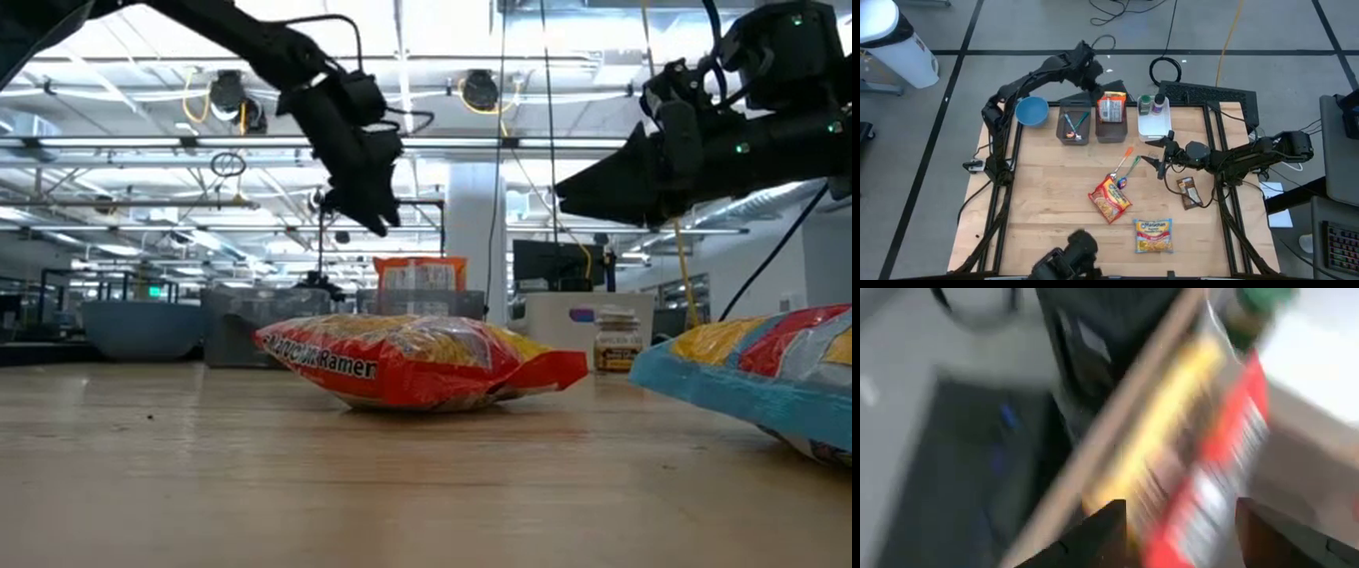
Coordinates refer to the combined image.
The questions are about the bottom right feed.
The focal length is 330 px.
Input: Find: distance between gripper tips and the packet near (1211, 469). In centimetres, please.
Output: Roughly 5.7 centimeters.
